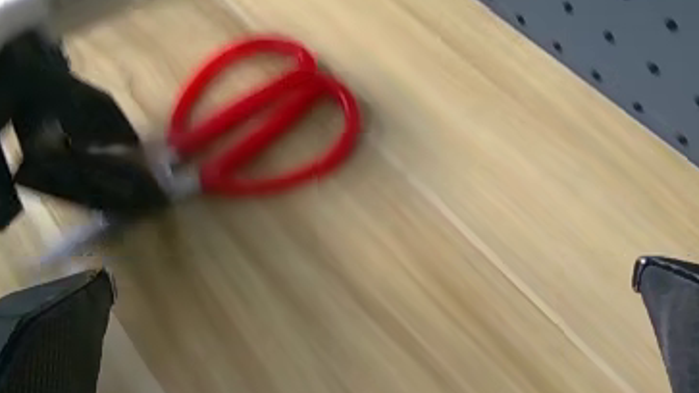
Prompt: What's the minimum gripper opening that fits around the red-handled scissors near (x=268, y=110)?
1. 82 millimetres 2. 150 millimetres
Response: 1

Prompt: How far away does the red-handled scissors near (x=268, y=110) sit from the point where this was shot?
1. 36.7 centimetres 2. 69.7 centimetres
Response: 1

